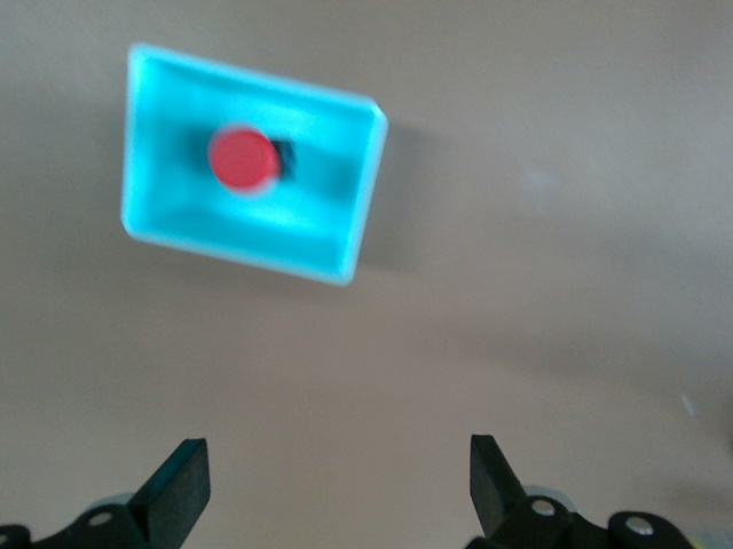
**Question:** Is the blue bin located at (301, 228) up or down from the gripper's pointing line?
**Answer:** It's up in the gripper's frame.

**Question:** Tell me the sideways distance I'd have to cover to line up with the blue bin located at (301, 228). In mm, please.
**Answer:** Estimate: 43 mm left.

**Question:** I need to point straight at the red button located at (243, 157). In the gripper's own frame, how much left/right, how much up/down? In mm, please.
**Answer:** Go 62 mm left and 124 mm up.

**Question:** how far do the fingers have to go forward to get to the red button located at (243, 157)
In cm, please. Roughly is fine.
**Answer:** About 10 cm along the axis.

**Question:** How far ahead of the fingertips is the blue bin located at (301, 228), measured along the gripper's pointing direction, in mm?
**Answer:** 189 mm from the fingertips.

